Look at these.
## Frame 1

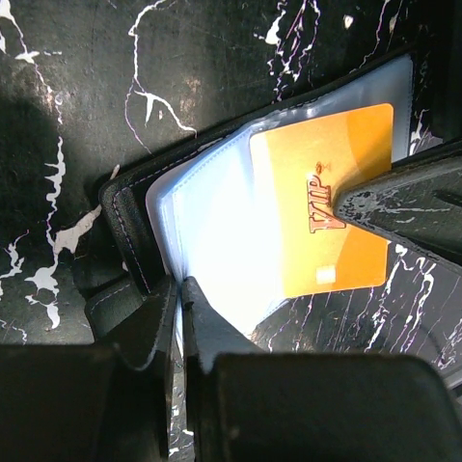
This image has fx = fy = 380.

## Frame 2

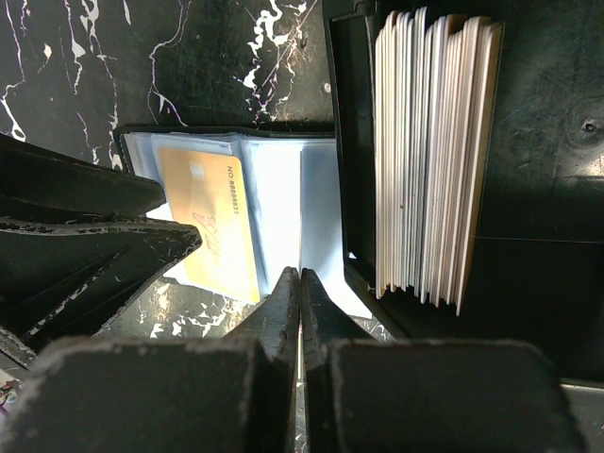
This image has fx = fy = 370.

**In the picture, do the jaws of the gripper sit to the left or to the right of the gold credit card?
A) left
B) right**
B)

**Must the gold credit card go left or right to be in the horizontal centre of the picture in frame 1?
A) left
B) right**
A)

